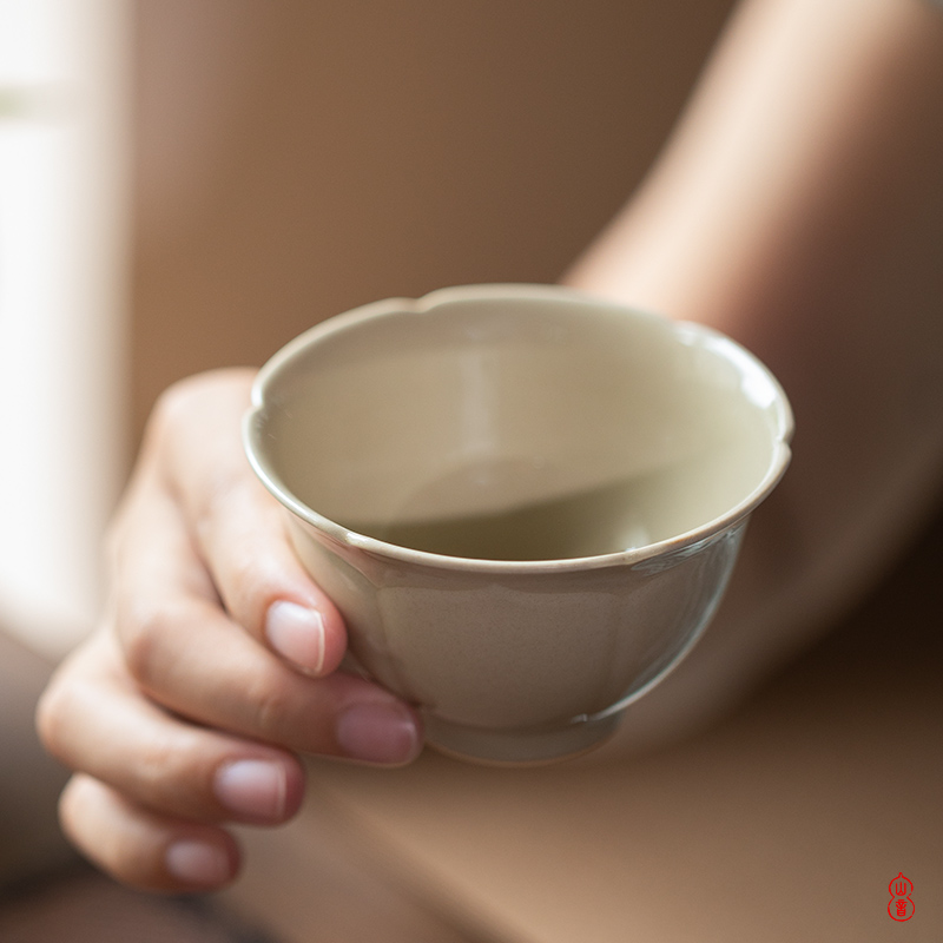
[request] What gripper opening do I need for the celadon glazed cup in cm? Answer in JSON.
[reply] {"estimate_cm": 7.8}
